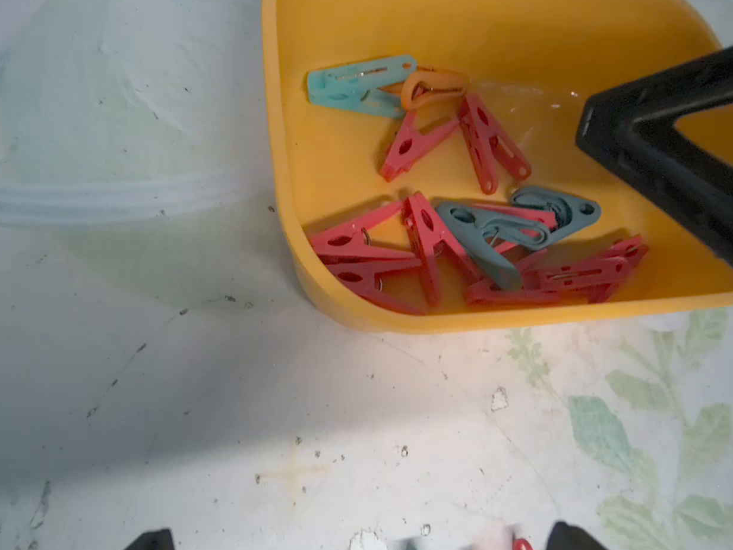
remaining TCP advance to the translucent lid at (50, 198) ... 12cm
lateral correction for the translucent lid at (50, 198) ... left
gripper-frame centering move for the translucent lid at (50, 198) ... 14cm to the left, then 5cm up
